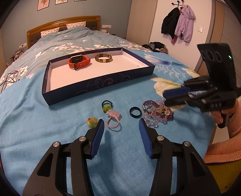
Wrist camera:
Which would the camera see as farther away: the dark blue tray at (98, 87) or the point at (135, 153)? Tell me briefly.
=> The farther one is the dark blue tray at (98, 87).
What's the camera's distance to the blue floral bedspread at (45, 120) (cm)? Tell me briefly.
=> Approximately 11.9 cm.
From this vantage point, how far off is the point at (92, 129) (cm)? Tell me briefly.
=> 9.3 cm or so.
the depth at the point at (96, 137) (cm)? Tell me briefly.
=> The camera is 8.4 cm from the point at (96, 137).
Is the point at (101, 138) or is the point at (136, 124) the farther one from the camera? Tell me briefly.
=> The point at (136, 124) is more distant.
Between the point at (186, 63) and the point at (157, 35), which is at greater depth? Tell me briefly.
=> The point at (157, 35) lies farther out.
